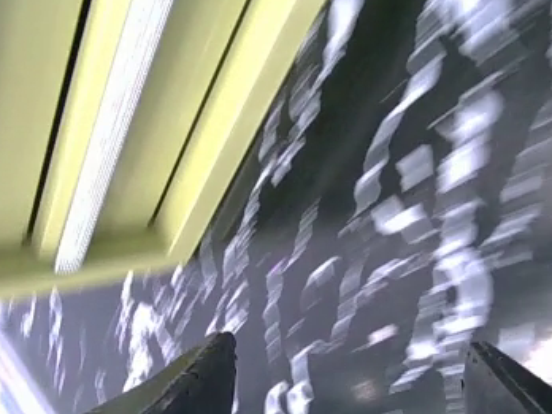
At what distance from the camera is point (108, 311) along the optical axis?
0.44 metres

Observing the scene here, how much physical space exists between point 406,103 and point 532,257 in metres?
0.07

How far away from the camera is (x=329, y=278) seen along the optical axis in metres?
0.26

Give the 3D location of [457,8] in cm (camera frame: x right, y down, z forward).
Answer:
(5.9, -6.4, 20.2)

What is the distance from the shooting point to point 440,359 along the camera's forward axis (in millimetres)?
222

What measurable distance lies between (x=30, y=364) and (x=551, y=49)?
0.54m

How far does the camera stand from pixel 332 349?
0.875ft

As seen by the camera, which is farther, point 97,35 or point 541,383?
point 97,35

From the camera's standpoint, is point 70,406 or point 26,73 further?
point 70,406

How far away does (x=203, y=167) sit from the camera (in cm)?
29.6

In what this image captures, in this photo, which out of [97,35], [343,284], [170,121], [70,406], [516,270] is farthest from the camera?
[70,406]

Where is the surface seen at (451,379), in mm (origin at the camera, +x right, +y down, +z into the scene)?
(64, 64, 219)

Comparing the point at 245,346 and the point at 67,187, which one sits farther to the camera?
the point at 245,346

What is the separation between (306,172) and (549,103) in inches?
4.35

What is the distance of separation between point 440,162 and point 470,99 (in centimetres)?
2.4

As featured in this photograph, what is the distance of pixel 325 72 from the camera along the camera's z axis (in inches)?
9.89

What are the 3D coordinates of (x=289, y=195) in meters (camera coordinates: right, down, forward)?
(0.006, -0.004, 0.276)

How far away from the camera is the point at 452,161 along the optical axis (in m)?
0.21

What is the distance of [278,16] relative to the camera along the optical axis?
24.8 cm

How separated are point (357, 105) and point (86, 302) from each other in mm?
298

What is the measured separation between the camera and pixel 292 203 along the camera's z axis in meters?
0.28

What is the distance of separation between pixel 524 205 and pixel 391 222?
56 millimetres

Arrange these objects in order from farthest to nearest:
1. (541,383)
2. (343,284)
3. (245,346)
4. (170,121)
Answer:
(245,346) > (170,121) > (343,284) > (541,383)
